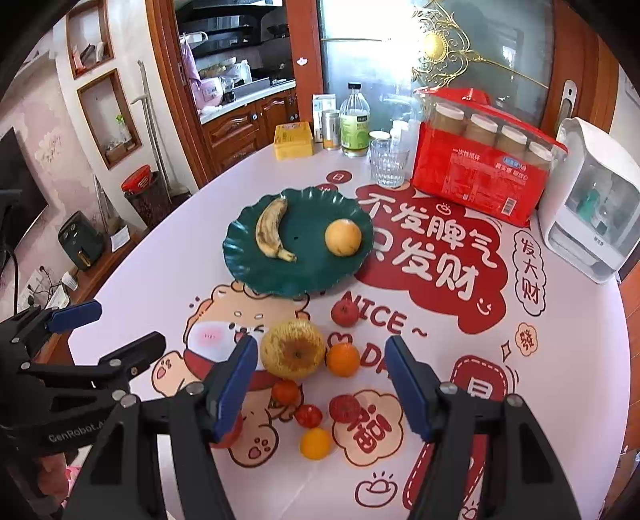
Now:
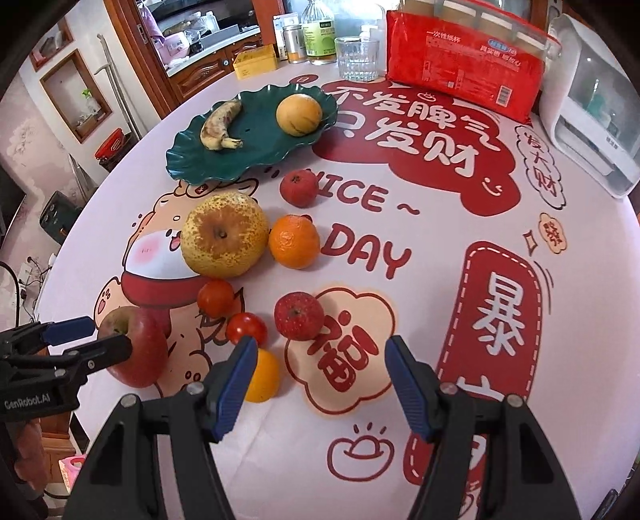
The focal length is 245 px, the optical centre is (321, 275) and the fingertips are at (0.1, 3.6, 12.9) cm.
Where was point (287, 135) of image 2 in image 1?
[331, 254]
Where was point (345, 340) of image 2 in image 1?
[371, 422]
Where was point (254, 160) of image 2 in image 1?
[306, 277]
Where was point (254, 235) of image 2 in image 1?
[319, 356]
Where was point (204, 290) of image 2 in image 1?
[277, 387]
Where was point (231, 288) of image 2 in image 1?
[296, 386]
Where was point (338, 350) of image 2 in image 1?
[366, 428]
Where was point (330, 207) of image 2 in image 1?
[365, 328]
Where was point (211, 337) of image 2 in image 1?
[277, 416]
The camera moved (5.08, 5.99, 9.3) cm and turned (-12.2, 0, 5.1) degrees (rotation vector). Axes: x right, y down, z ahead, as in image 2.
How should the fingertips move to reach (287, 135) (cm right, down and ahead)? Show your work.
Same point in image 1: (331, 254)
Lens distortion: too large to triangulate
Depth by eye ≈ 26.4 cm
Right of the camera ≈ -4.2 cm
Down from the camera ≈ -17.3 cm
From the fingertips = (right, down, depth) - fingertips = (-4.2, -17.3, 26.4) - (0.1, 3.6, 12.9) = (-4.3, -20.9, 13.5) cm
Would closing now pinch that exact spot? no
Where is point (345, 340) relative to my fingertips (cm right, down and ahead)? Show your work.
Same point in image 1: (371, 422)
Lens distortion: too large to triangulate
Depth by eye ≈ 16.8 cm
Right of the camera ≈ 1.7 cm
Down from the camera ≈ 4.6 cm
From the fingertips = (right, down, depth) - fingertips = (1.7, 4.6, 16.8) - (0.1, 3.6, 12.9) = (1.6, 1.0, 3.9) cm
Would closing now pinch that exact spot? no
